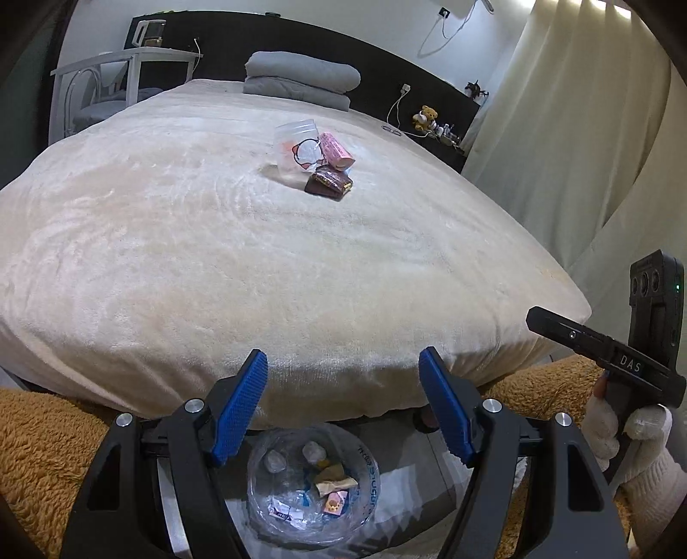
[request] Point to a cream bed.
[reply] (x=172, y=267)
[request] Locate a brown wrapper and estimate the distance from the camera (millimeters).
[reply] (x=329, y=185), 336 mm
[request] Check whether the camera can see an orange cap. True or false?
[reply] false
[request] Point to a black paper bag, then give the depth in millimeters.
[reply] I don't see a black paper bag.
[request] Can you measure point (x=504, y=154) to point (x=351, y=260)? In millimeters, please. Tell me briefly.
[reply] About 1954 mm, straight-line.
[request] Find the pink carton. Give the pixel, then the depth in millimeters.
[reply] (x=336, y=151), 347 mm
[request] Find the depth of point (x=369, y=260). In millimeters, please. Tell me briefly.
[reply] About 298 mm from the camera.
